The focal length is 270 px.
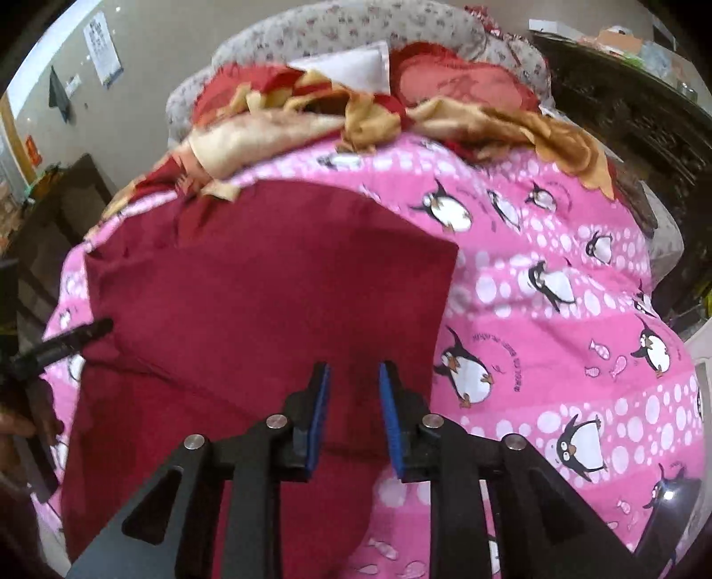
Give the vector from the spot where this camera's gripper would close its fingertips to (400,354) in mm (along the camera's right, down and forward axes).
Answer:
(23, -6, 19)

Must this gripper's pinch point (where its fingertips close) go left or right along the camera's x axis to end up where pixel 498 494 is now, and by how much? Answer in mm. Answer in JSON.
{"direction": "right", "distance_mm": 39}

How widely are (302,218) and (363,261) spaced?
0.224ft

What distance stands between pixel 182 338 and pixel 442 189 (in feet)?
0.81

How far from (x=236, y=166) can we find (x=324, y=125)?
4.64 inches

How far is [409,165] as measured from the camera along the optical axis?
0.23 metres

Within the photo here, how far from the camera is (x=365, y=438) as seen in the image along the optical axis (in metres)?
0.13

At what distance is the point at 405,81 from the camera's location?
0.54m

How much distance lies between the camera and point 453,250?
0.18 meters

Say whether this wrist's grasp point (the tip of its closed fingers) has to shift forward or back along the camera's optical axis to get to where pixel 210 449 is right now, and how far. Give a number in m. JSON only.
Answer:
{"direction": "back", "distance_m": 0.065}

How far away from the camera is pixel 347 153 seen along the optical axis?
261mm

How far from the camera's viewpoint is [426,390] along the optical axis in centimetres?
13.9

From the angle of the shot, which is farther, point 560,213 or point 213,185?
point 560,213

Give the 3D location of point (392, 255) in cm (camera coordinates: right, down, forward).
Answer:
(2.2, -2.7, 16.9)

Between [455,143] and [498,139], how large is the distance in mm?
66

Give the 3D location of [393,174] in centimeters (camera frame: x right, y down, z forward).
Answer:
(3.3, -11.3, 22.8)

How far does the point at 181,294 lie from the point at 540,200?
1.361ft

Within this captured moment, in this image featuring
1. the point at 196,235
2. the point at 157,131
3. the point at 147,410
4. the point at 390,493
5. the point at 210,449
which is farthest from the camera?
the point at 157,131

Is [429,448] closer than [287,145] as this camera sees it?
Yes

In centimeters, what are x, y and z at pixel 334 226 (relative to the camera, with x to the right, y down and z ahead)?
(-1.6, -5.2, 19.1)

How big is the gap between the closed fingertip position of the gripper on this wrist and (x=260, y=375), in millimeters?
64

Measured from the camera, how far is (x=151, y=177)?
0.993 ft

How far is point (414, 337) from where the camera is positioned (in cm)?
15.4

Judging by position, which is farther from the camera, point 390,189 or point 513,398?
point 390,189

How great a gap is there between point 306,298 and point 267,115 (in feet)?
0.91

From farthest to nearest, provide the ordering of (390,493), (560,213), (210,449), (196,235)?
(560,213), (196,235), (390,493), (210,449)

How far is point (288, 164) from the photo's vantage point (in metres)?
0.27
